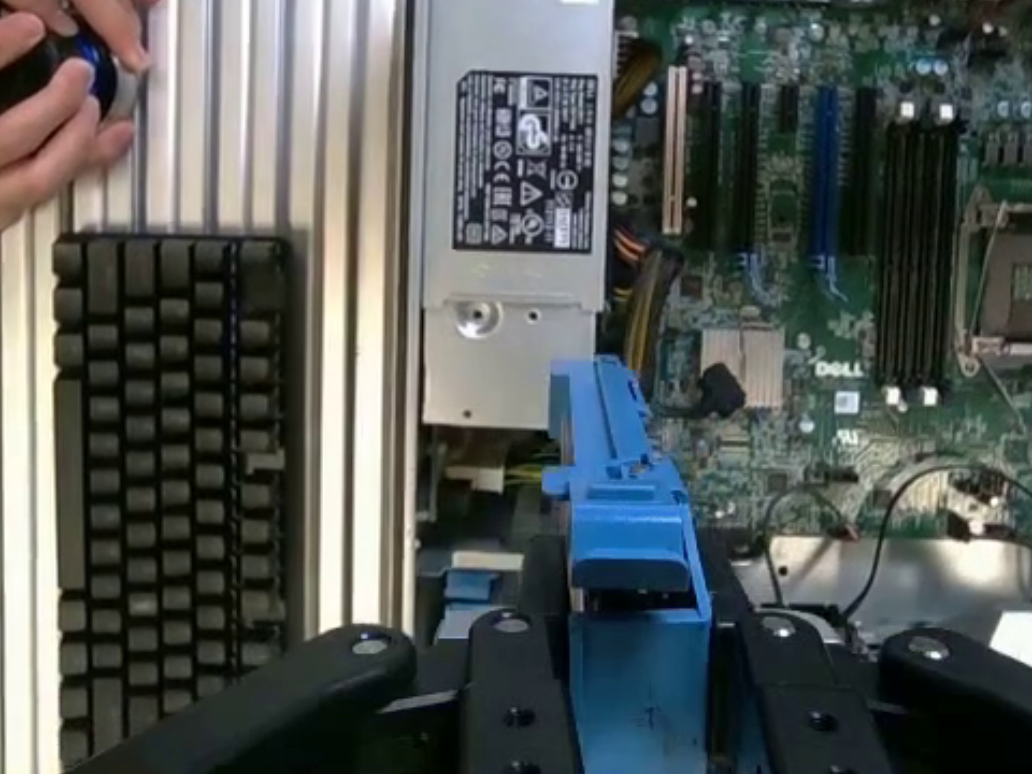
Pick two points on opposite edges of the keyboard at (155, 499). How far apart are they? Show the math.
Physical size: about 12.1 cm
Opposite edges: (56, 501), (284, 498)
Size in pixels = sqrt((284 - 56)^2 + (501 - 498)^2) = 228 px
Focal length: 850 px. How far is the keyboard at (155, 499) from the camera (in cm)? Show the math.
Depth = focal length * physical size / size in pixels = 850 * 12.1 / 228 = 45.1 cm
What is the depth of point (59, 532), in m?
0.45
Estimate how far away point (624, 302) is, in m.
0.42
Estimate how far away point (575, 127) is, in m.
0.30
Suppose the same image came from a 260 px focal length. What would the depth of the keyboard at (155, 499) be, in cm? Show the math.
Depth = focal length * physical size / size in pixels = 260 * 12.1 / 228 = 13.8 cm
